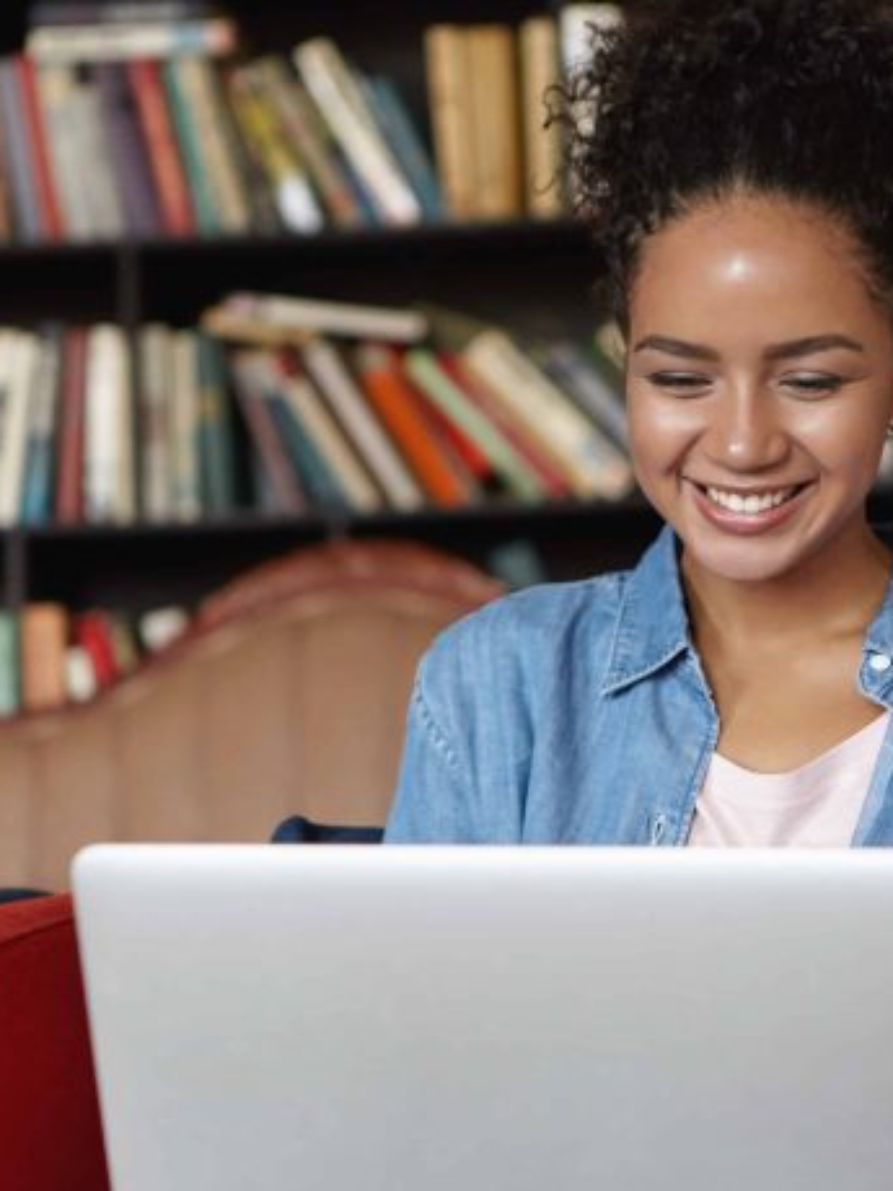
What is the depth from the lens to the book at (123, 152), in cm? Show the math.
Opposite edges: (108, 65), (145, 237)
Actual size parallel to the image plane ≈ 23.8 cm
Size in pixels = √((145 − 108)² + (237 − 65)²) = 176 px
Focal length ≈ 2400 px
Depth = focal length × actual size / size in pixels = 2400 × 23.8 / 176 = 324.5 cm
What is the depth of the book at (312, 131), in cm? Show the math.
Opposite edges: (260, 58), (356, 224)
Actual size parallel to the image plane ≈ 25.7 cm
Size in pixels = √((356 − 260)² + (224 − 58)²) = 192 px
Depth = focal length × actual size / size in pixels = 2400 × 25.7 / 192 = 321.2 cm
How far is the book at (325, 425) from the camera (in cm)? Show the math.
Opposite edges: (275, 359), (373, 512)
Actual size parallel to the image plane ≈ 24.4 cm
Size in pixels = √((373 − 275)² + (512 − 359)²) = 182 px
Depth = focal length × actual size / size in pixels = 2400 × 24.4 / 182 = 321.8 cm
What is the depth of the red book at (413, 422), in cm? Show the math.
Opposite edges: (361, 348), (465, 506)
Actual size parallel to the image plane ≈ 25.2 cm
Size in pixels = √((465 − 361)² + (506 − 348)²) = 189 px
Depth = focal length × actual size / size in pixels = 2400 × 25.2 / 189 = 320.0 cm
